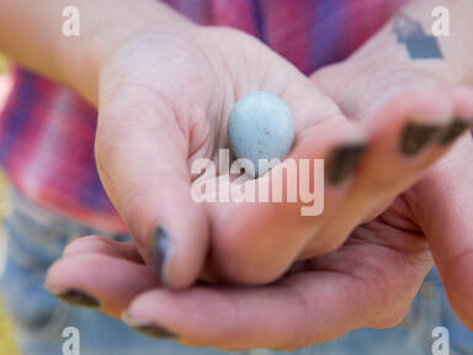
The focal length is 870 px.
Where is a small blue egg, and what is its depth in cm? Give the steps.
Pixel: (260, 128)
Opposite edges: (260, 175), (261, 91)
Size in the image = sqrt((261 - 260)**2 + (175 - 91)**2) = 84 px
True size ~ 2.1 cm
Depth = focal length * true size / size in the image = 870 * 2.1 / 84 = 21.8 cm
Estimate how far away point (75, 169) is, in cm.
25.0
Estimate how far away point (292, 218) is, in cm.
15.4
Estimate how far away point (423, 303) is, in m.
0.238
